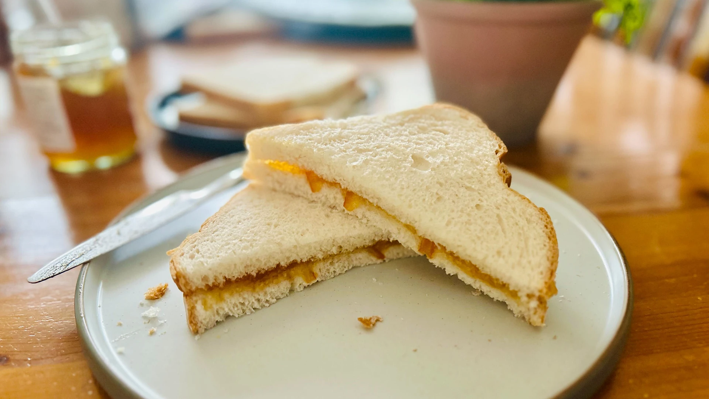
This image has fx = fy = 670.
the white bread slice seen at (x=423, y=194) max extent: 142 millimetres
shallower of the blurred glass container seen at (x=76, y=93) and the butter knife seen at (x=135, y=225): The butter knife
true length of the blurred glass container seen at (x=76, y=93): 83 millimetres
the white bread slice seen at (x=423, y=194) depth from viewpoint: 282 millimetres
